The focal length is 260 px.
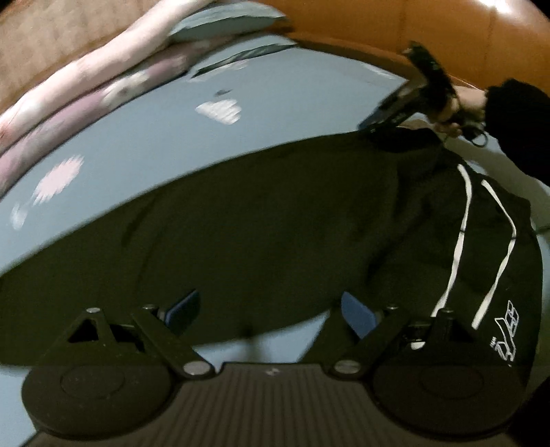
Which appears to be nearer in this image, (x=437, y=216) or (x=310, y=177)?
(x=437, y=216)

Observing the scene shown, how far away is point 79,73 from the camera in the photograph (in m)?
0.472

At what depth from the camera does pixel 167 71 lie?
25.69 inches

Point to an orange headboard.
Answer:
(447, 34)

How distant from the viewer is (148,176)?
0.366m

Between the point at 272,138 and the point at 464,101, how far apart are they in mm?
321

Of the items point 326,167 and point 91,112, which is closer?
point 326,167

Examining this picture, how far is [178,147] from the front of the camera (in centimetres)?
40.5

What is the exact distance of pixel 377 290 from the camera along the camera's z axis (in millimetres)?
217

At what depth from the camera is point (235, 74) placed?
0.628 m

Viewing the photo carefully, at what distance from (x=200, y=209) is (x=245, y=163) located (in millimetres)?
95

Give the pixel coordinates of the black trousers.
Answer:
[261, 220]

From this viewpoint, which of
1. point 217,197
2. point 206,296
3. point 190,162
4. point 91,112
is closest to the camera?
point 206,296

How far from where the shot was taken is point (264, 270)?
0.249 meters

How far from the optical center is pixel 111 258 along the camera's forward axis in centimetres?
26.9

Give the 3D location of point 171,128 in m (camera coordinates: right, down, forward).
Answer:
(-0.201, -0.208, 0.456)

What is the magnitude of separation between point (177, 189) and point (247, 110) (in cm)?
24.5

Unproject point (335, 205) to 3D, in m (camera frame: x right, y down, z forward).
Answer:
(0.074, -0.031, 0.290)

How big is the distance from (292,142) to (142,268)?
27.2 cm
